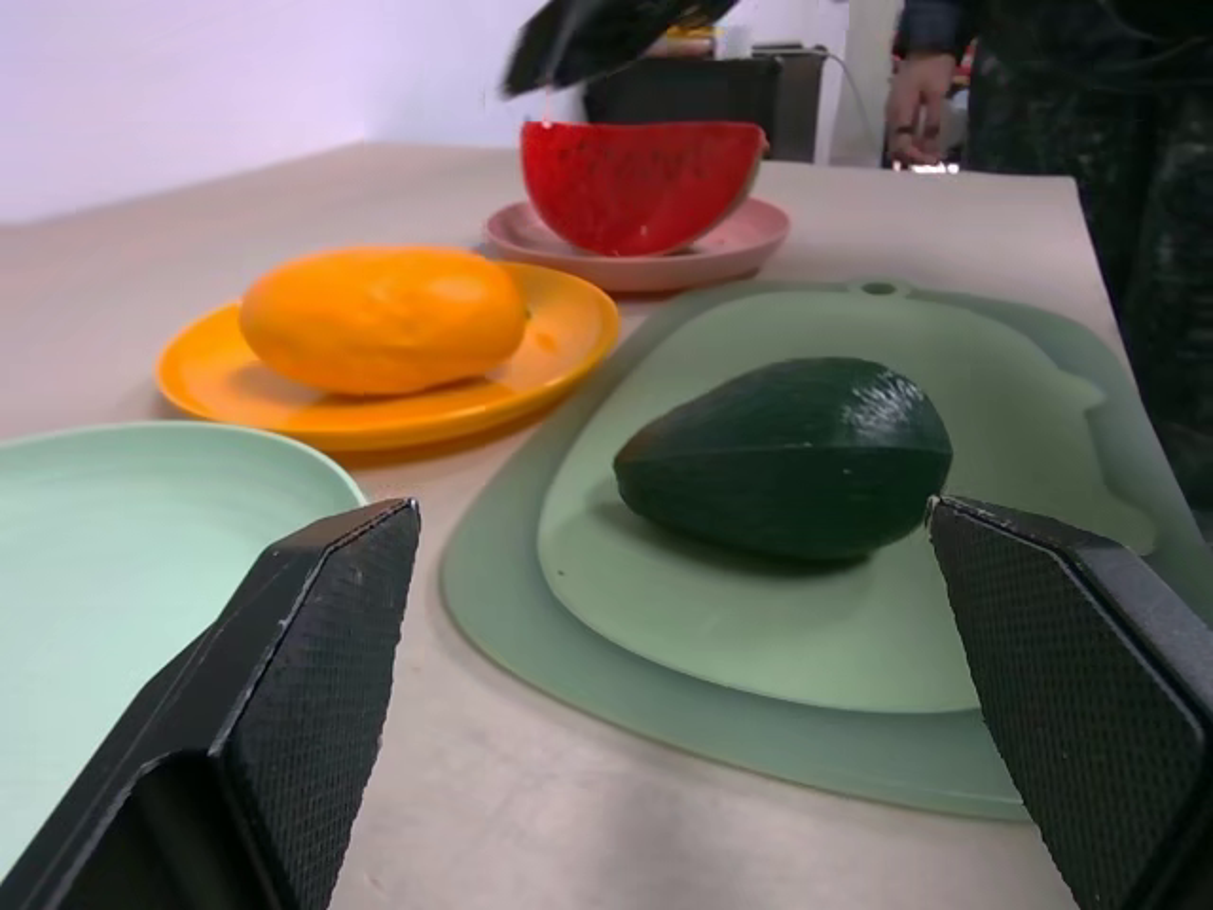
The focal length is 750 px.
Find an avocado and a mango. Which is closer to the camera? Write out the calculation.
Avocado: pixel (789, 459), depth ≈ 18.9 cm
Mango: pixel (385, 319), depth ≈ 28.5 cm
Compare the depths: 18.9 < 28.5
Closer to the camera: avocado
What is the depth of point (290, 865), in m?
0.064
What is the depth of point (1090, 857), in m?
0.068
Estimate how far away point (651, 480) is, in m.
0.209
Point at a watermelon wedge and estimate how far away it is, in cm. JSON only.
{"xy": [641, 184], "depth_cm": 44.9}
